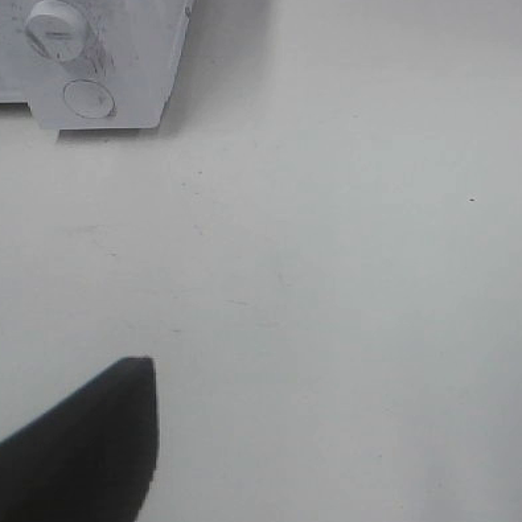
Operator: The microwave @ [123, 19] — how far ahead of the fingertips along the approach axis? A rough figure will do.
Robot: 37 centimetres
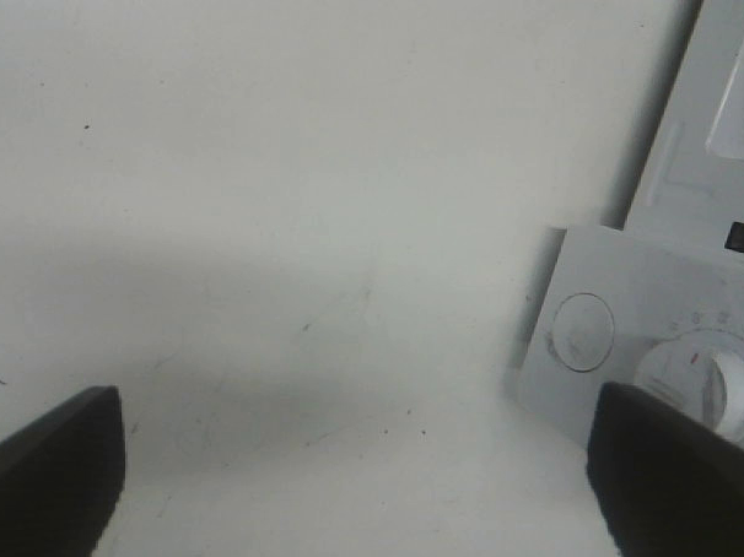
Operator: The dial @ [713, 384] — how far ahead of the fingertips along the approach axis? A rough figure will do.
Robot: 8 centimetres
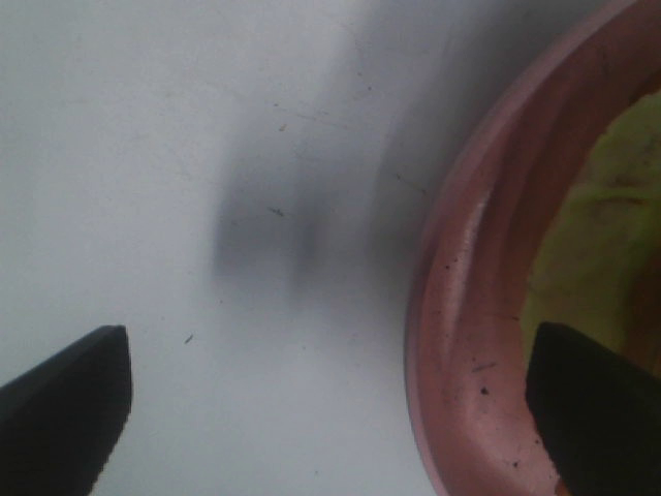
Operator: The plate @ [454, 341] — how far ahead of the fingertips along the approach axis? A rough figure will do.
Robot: 4 centimetres
